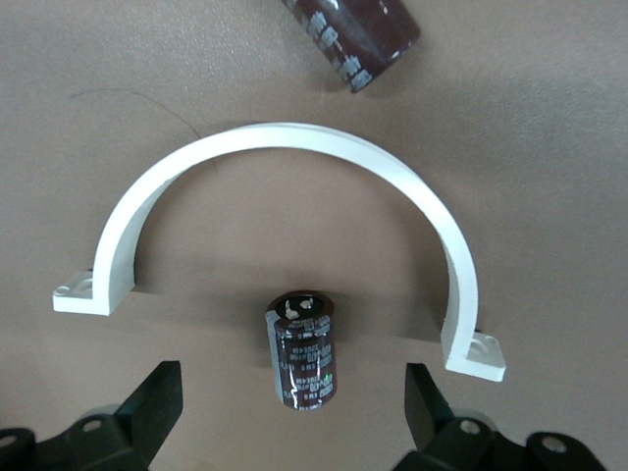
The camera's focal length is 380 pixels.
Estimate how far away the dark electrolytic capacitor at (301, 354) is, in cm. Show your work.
Actual size ≈ 5.3 cm
Edges: (298, 290), (304, 410)
Size in pixels = √((304 − 298)² + (410 − 290)²) = 120 px
Distance from the camera = focal length × actual size ÷ size in pixels = 380 × 5.3 ÷ 120 = 16.8 cm
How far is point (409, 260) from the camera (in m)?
0.173
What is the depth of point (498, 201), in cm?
16.0
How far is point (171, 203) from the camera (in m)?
0.169
